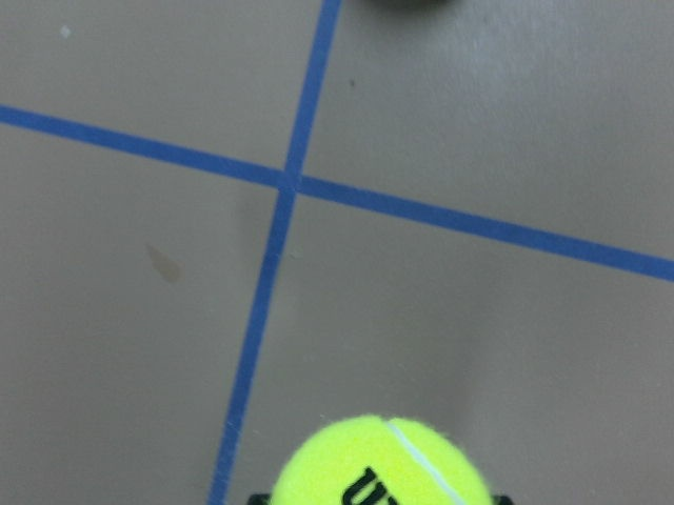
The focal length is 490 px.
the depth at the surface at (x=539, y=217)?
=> I'd estimate 25.0 centimetres.
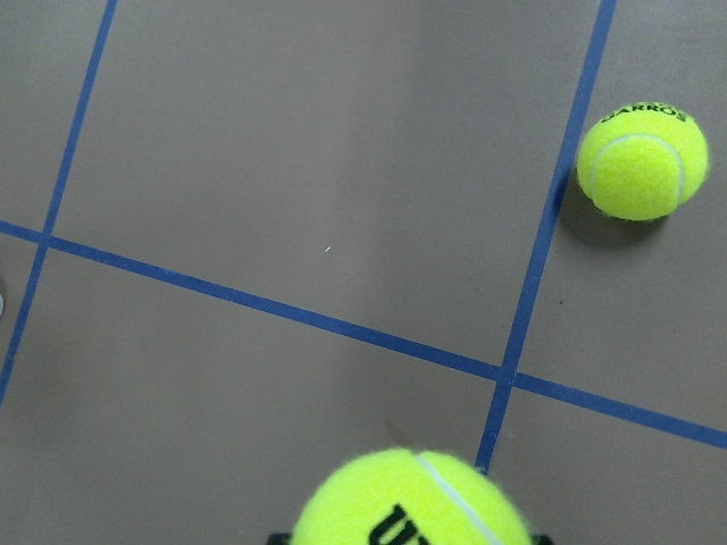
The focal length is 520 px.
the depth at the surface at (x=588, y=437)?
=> I'd estimate 33.6 centimetres.
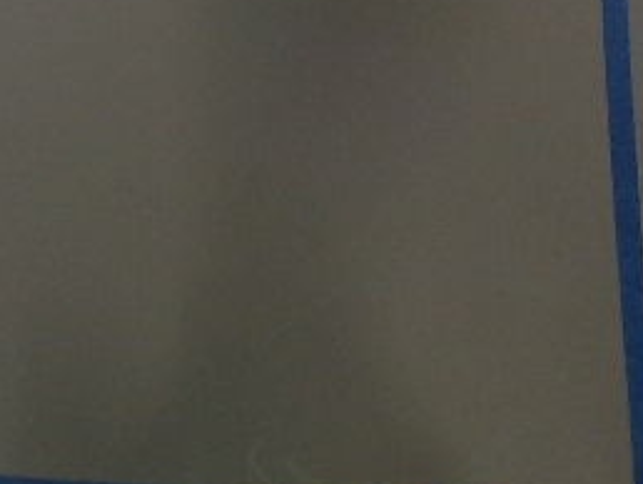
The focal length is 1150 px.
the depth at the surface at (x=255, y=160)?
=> I'd estimate 49.6 centimetres.
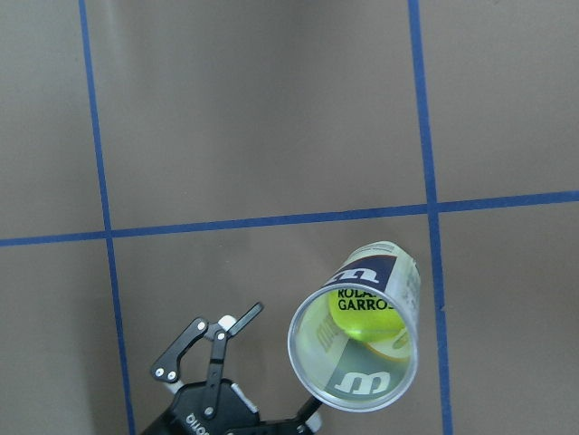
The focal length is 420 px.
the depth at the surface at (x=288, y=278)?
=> I'd estimate 47.7 centimetres.
